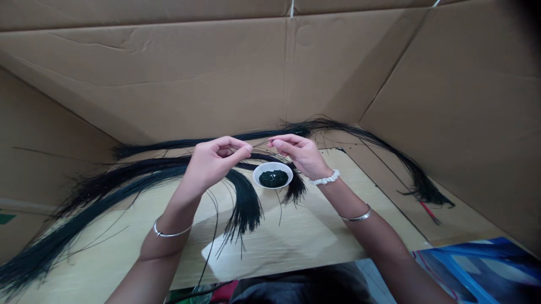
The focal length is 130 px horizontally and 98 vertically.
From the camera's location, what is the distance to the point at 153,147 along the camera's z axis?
576 mm

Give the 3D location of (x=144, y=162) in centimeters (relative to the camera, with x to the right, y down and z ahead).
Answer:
(-46.5, 4.8, 49.2)

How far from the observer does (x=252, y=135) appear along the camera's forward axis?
0.616 meters

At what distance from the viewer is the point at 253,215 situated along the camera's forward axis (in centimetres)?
34.4

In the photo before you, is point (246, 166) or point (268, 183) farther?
point (246, 166)

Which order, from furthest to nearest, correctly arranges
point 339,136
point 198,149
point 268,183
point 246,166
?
point 339,136
point 246,166
point 268,183
point 198,149

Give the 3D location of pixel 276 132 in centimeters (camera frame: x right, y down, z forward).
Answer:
(3.3, -12.3, 60.7)

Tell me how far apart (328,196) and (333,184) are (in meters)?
0.036

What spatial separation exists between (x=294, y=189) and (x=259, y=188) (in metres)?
0.104

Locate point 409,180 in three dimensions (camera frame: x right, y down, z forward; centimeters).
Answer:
(42.6, 11.1, 40.0)

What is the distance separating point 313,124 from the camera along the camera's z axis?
1.969ft

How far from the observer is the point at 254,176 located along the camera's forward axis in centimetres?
39.1

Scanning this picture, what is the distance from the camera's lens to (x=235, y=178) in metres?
0.438

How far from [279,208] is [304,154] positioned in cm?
24.1

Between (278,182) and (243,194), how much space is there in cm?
11.2

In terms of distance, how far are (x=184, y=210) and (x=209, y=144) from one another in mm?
131

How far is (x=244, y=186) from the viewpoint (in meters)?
0.411

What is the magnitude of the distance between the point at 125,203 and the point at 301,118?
71.7 centimetres

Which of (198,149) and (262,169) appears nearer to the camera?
(198,149)

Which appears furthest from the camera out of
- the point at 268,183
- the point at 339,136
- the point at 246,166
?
the point at 339,136

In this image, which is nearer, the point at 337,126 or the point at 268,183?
the point at 268,183

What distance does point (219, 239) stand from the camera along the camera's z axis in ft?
1.012

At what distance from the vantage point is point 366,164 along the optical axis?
0.461m
